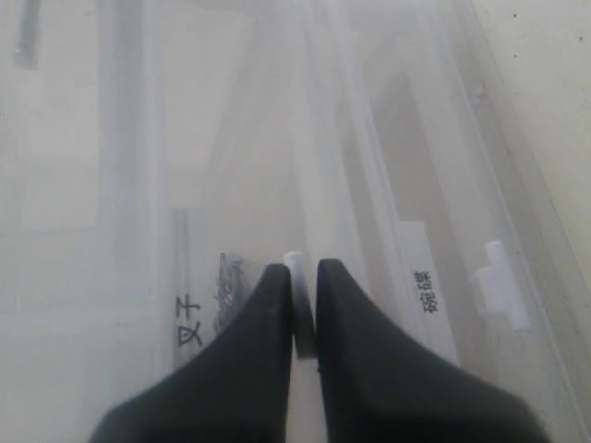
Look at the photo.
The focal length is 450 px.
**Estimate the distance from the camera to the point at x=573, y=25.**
approximately 17 centimetres

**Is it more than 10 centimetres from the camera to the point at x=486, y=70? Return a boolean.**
true

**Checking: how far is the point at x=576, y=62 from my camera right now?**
approximately 17 centimetres

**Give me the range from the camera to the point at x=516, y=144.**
approximately 19 centimetres

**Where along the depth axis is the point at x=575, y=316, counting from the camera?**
approximately 17 centimetres

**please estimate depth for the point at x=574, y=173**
approximately 17 centimetres

